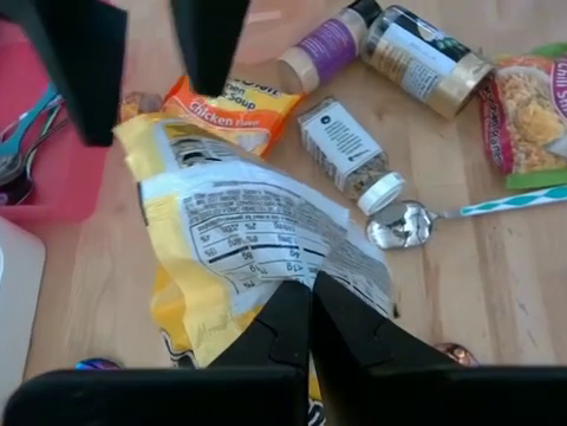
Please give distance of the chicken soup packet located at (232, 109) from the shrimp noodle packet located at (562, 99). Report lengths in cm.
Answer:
28.9 centimetres
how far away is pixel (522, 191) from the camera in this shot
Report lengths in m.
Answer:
0.351 metres
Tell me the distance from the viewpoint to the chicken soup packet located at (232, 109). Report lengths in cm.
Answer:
36.3 centimetres
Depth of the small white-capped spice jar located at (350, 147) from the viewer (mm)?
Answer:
332 millimetres
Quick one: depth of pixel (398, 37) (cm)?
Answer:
35.4 centimetres
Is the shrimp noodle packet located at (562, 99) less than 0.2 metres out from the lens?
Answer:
no
